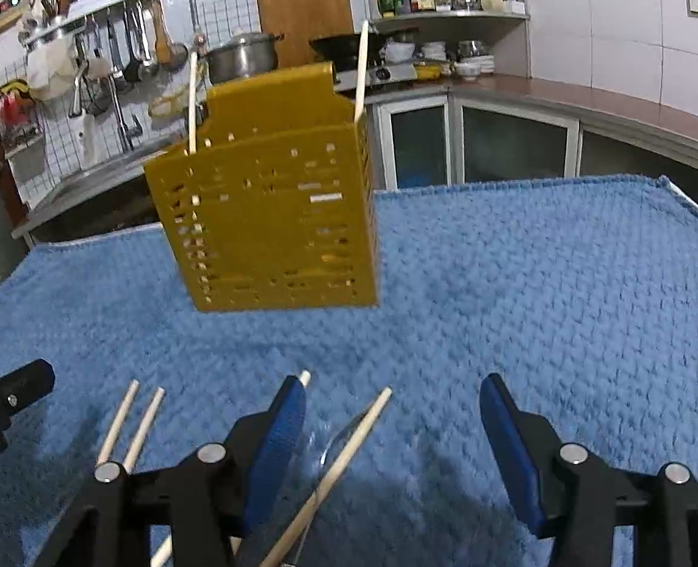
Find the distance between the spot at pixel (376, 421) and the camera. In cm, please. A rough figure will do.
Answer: 19
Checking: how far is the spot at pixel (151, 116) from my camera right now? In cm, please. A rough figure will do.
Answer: 123
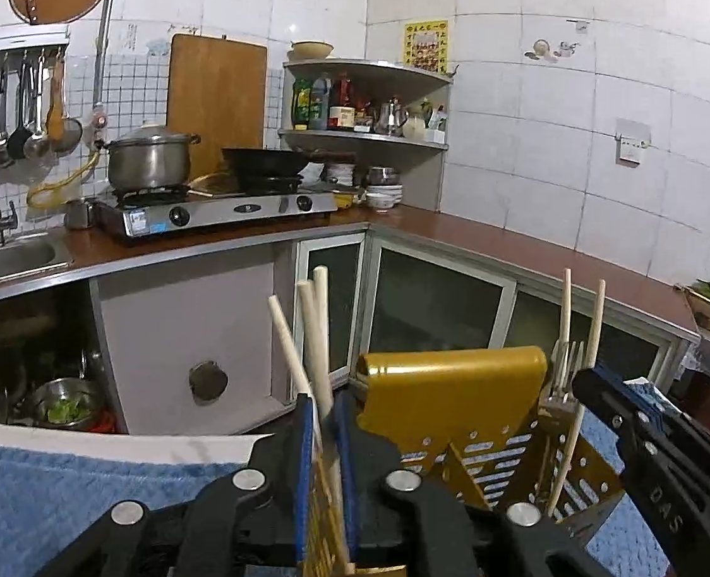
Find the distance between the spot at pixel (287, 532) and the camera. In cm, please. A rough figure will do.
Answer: 6
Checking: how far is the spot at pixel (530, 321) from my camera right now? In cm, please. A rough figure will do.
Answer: 104
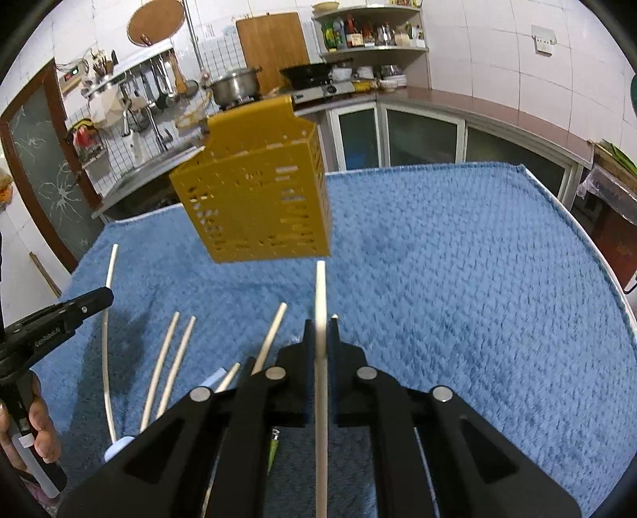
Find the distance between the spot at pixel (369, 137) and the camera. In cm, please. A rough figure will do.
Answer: 124
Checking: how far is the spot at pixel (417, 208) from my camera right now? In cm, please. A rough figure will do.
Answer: 31
